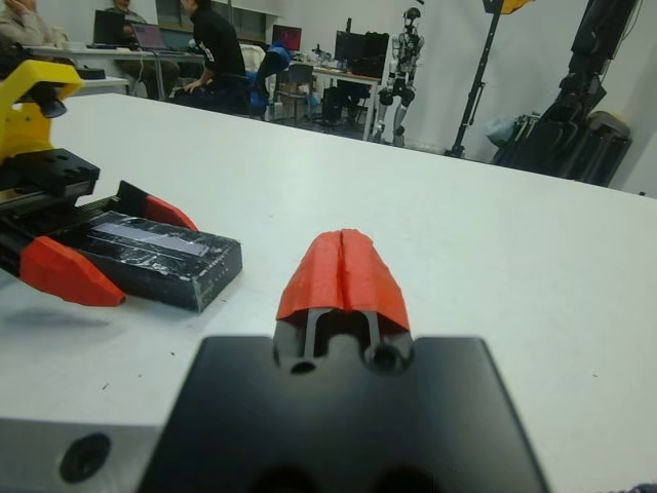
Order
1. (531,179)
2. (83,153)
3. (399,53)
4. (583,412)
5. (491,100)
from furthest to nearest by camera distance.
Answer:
1. (491,100)
2. (399,53)
3. (531,179)
4. (83,153)
5. (583,412)

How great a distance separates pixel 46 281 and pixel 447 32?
3397 mm

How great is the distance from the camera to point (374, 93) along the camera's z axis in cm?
290.2

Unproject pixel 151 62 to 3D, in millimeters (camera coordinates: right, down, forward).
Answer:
(-1648, -1795, 2663)

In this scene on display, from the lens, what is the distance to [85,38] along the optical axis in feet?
8.124

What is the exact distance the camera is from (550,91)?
8.326ft

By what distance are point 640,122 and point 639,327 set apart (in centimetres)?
265.5

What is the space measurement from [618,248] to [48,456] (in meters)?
0.521

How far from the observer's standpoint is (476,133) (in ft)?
9.476

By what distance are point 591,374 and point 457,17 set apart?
333.1cm

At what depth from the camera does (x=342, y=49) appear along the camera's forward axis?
117.34 inches

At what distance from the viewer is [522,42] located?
2.469 metres

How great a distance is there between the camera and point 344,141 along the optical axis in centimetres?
61.9

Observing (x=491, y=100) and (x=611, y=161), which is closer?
(x=611, y=161)

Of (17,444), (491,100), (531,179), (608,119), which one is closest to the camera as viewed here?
(17,444)

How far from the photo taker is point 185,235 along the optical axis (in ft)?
0.732

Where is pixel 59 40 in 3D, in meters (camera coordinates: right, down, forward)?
(-1.923, -1.551, 2.010)

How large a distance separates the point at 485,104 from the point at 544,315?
3166 millimetres

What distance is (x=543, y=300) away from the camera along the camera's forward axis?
0.834 ft

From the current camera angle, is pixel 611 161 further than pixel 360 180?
Yes

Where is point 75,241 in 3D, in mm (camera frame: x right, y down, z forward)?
(-170, -16, 196)

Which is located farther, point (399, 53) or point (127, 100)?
point (399, 53)

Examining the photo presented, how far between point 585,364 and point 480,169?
1.480 ft
